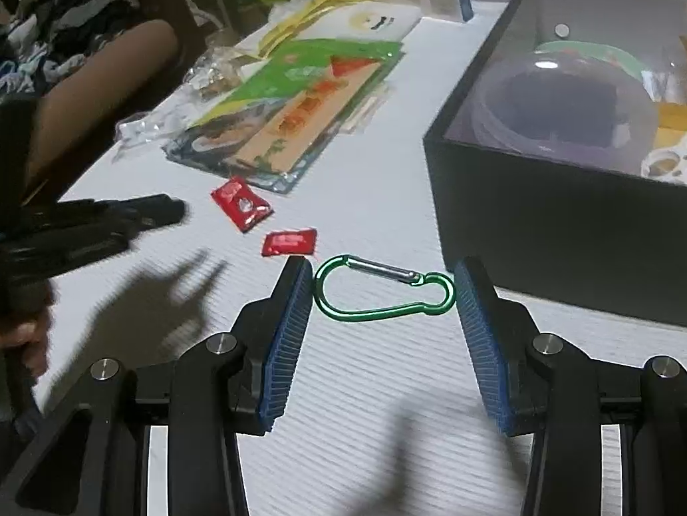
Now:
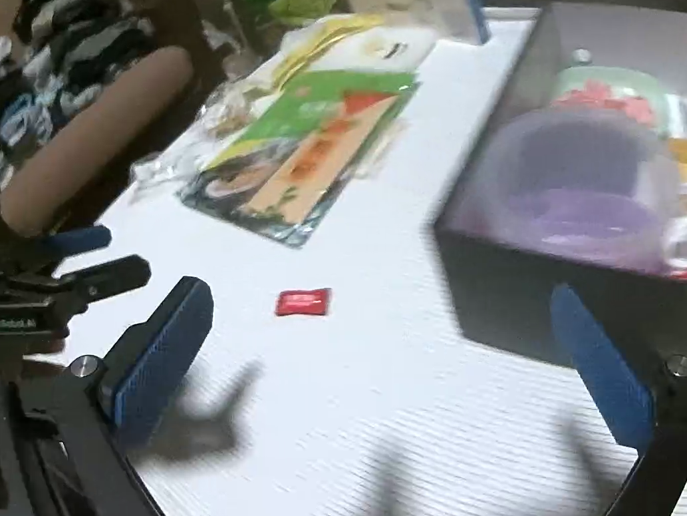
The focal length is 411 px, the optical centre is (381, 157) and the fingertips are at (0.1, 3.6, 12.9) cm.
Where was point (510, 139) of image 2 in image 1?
[497, 77]
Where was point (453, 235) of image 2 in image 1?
[445, 144]
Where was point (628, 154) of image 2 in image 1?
[608, 95]
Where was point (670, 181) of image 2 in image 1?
[648, 123]
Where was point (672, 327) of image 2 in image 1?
[659, 239]
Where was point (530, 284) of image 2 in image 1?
[519, 191]
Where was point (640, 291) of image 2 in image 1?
[627, 195]
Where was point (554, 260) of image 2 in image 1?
[542, 162]
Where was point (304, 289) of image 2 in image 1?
[290, 230]
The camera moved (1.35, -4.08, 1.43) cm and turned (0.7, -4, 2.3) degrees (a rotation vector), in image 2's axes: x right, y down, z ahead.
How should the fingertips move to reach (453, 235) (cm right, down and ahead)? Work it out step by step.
Same point in image 1: (445, 144)
Lens distortion: small
With the camera's turn undone = (445, 144) rotated by (-0.7, 4, -2.3) degrees = (474, 146)
Disparity in y = 146 − 235 = -89 px
Pixels from centre = 146 − 157 = -11 px
Depth = (focal length × move down − pixels from centre × move ahead) ÷ disparity = (411 × (-4.08) − (-11) × 1.43) ÷ (-89) = (-1676.88 − (-15.73)) ÷ (-89) = -1661.15 ÷ (-89) = 18.7 cm
Right of the camera = (x − centre x) × depth ÷ focal length = (453 − 381) × 18.7 ÷ 411 = 3.3 cm
Down from the camera = (y − centre y) × depth ÷ focal length = (235 − 157) × 18.7 ÷ 411 = 3.5 cm
Offset = (right, down, depth) − fingertips = (3.3, 3.5, 18.7) − (0.1, 3.6, 12.9) = (3.2, -0.1, 5.8) cm
Would closing now pinch that exact spot? no
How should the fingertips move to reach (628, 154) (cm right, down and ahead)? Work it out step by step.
Same point in image 1: (608, 95)
Lens distortion: too large to triangulate
Depth ≈ 21.6 cm
Right of the camera ≈ 14.9 cm
Down from the camera ≈ -0.2 cm
Offset = (right, down, depth) − fingertips = (14.9, -0.2, 21.6) − (0.1, 3.6, 12.9) = (14.8, -3.8, 8.7) cm
Would closing now pinch that exact spot? no
